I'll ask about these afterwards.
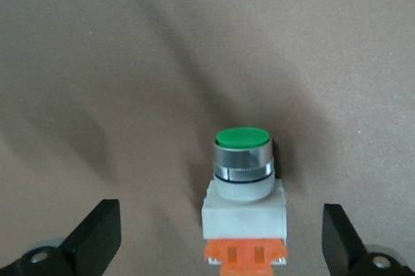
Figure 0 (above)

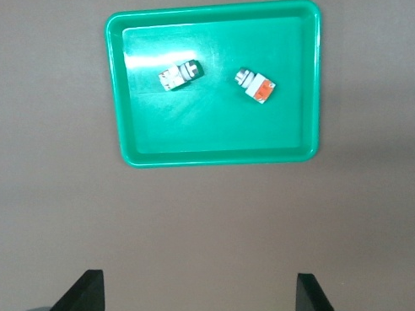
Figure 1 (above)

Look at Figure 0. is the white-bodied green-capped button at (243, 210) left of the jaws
No.

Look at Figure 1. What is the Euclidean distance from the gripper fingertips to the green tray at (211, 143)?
I'd put it at 427 mm.

